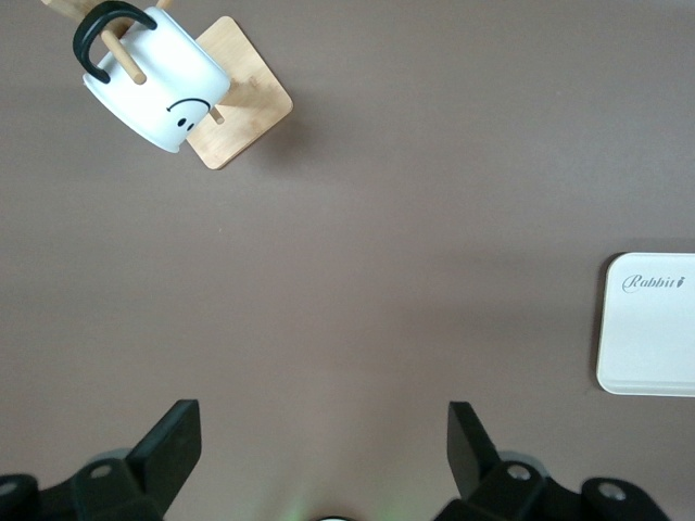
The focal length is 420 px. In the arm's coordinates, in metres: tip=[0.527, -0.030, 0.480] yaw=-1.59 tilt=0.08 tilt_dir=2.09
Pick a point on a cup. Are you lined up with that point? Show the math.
Cup: pixel (187, 84)
Where the gripper would land: (365, 265)
Gap right in the image ≈ -0.139 m
Gap up in the image ≈ 0.192 m
Image right, in the arm's axes = (cos(yaw), sin(yaw)) = (cos(-1.59), sin(-1.59)) = (-0.019, -1.000)
Image up, in the arm's axes = (-sin(yaw), cos(yaw)) = (1.000, -0.019)
Move = gap right · image right + gap up · image up = -0.139 · (-0.019, -1.000) + 0.192 · (1.000, -0.019) = (0.195, 0.135) m
Goal = tip + move = (0.527, -0.030) + (0.195, 0.135) = (0.722, 0.105) m
Distance to move = √(0.195² + 0.135²) = 0.237 m
Lined up (within 0.02 m)? 0.237 ≥ 0.02, so no
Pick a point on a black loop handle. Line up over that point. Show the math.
Black loop handle: pixel (88, 35)
Where the gripper would land: (365, 265)
Gap right in the image ≈ -0.191 m
Gap up in the image ≈ 0.215 m
Image right, in the arm's axes = (cos(yaw), sin(yaw)) = (cos(-1.59), sin(-1.59)) = (-0.019, -1.000)
Image up, in the arm's axes = (-sin(yaw), cos(yaw)) = (1.000, -0.019)
Move = gap right · image right + gap up · image up = -0.191 · (-0.019, -1.000) + 0.215 · (1.000, -0.019) = (0.219, 0.187) m
Goal = tip + move = (0.527, -0.030) + (0.219, 0.187) = (0.746, 0.157) m
Distance to move = √(0.219² + 0.187²) = 0.288 m
Already lined up (within 0.02 m)? 0.288 ≥ 0.02, so no
